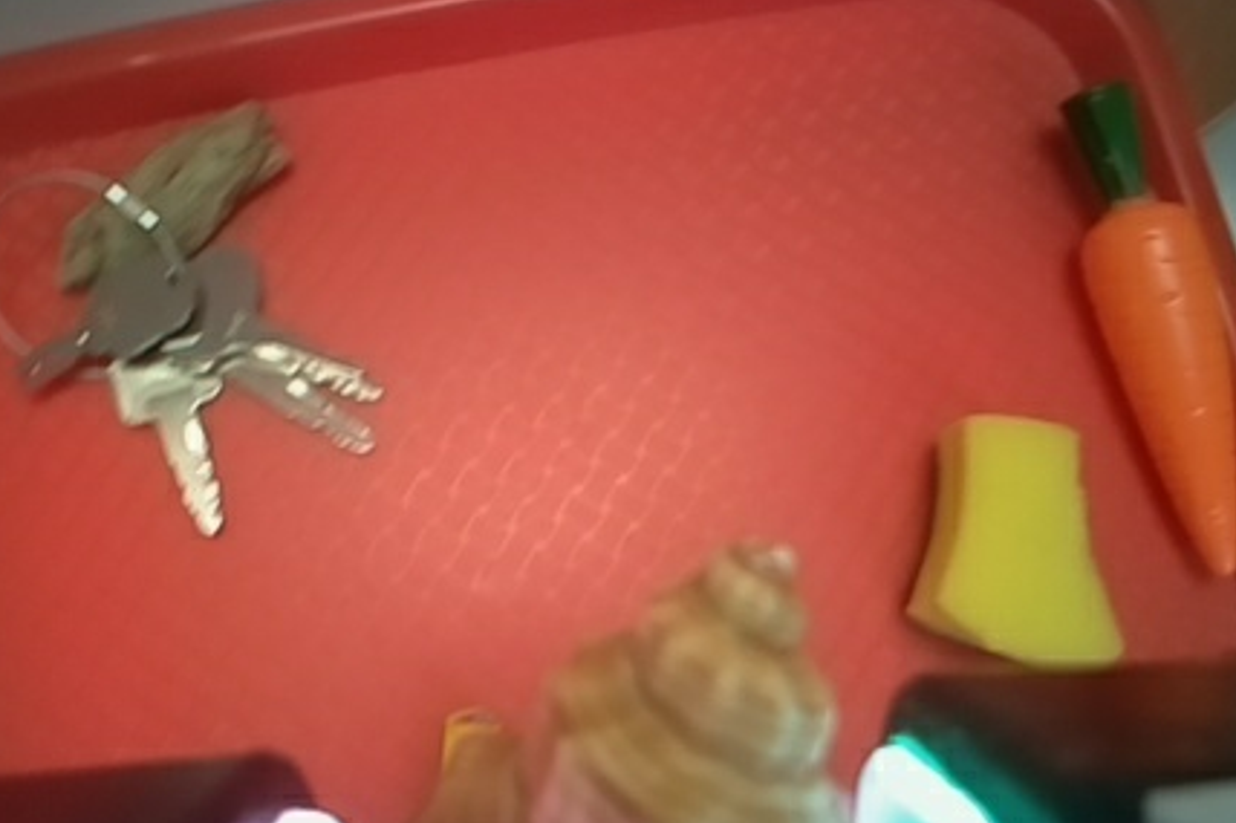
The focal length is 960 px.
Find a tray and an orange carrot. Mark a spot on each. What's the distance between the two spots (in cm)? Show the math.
Tray: pixel (599, 38), depth ≈ 25.0 cm
Orange carrot: pixel (1168, 342), depth ≈ 22.8 cm
Gap across the image ≈ 16.3 cm
Depth gap = 25.0 − 22.8 = 2.2 cm
Straight-line distance = √(gap across the image² + depth gap²) = √(16.3² + 2.2²) = 16.4 cm
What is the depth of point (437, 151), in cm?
24.3
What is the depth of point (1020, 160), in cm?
25.4
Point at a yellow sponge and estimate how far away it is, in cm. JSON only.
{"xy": [1017, 544], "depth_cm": 21.0}
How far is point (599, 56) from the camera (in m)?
0.249
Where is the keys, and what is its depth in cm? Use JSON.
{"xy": [168, 350], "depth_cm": 22.6}
